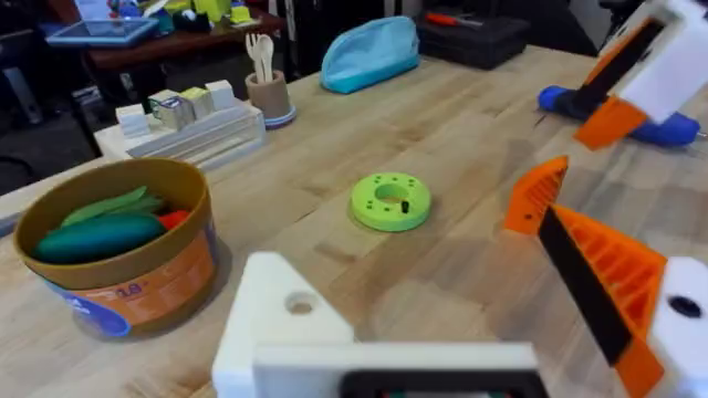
range to pixel [89, 379] (millimeters): 307
sensor-to-pixel [127, 39] distance (millimeters): 1282
pixel [597, 182] or pixel [41, 228] farther away: pixel [597, 182]
pixel [530, 276] vs pixel [658, 171] closest: pixel [530, 276]
depth reading for pixel [166, 100] (millimeters): 515
distance pixel [89, 379] to pixel [597, 182] (millimeters): 553
